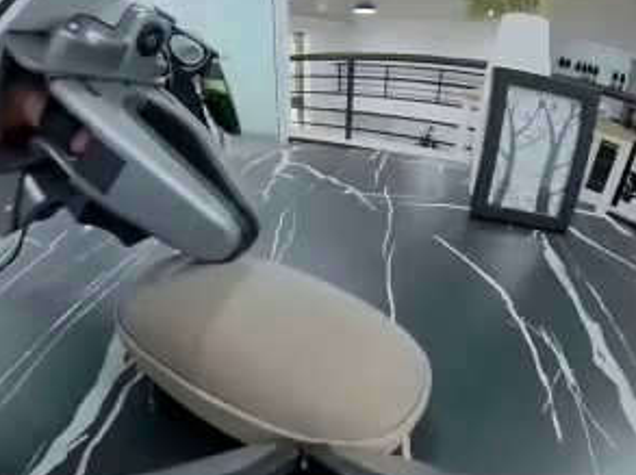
Query: Ignore everything else; how wide is the case in meters?
Result: 0.074 metres
Query: Give the depth of the case relative to the camera. Answer in meters.
Result: 0.126 metres
